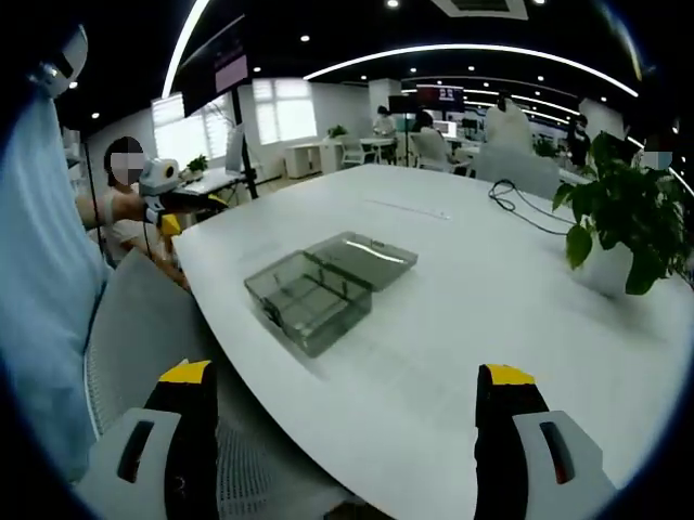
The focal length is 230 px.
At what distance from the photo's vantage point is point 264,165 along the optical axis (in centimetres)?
451.0

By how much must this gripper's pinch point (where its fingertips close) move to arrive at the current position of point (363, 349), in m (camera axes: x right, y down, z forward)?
(0.016, 0.041, 0.142)

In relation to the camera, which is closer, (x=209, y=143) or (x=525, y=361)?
(x=525, y=361)

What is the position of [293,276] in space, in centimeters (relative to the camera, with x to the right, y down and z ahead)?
(-9.6, 2.0, 39.5)

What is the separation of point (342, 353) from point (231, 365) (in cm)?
15.3

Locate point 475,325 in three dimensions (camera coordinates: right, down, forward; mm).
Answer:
(175, 83, 273)

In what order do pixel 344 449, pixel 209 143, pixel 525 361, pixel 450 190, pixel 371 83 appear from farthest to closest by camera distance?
pixel 371 83, pixel 209 143, pixel 450 190, pixel 525 361, pixel 344 449

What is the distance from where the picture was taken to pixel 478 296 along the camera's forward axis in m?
0.318

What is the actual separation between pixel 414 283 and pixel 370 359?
6.33 inches

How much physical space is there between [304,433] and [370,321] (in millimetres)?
172

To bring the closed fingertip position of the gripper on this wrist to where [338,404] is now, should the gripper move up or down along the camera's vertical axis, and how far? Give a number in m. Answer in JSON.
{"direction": "down", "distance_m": 0.084}

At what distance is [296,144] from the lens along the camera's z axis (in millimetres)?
4825

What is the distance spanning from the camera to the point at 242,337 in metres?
0.294

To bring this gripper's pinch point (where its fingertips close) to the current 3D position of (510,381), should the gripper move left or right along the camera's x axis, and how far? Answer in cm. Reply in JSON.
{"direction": "right", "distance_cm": 6.7}

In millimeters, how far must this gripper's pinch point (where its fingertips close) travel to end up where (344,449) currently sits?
118

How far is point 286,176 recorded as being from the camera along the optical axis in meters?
4.909

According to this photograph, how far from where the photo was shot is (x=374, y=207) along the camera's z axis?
2.204ft

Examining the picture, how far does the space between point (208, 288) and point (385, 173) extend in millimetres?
991

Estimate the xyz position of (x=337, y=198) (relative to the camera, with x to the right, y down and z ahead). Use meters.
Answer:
(-0.035, -0.234, 0.783)

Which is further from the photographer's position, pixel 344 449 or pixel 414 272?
pixel 414 272

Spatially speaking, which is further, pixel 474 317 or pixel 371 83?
pixel 371 83

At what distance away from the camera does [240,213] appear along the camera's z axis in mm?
780

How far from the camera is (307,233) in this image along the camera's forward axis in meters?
0.561

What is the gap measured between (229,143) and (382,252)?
102.8cm

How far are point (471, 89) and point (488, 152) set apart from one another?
5.403m

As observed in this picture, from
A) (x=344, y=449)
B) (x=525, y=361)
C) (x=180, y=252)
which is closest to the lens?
(x=344, y=449)

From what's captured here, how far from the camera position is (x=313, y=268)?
380mm
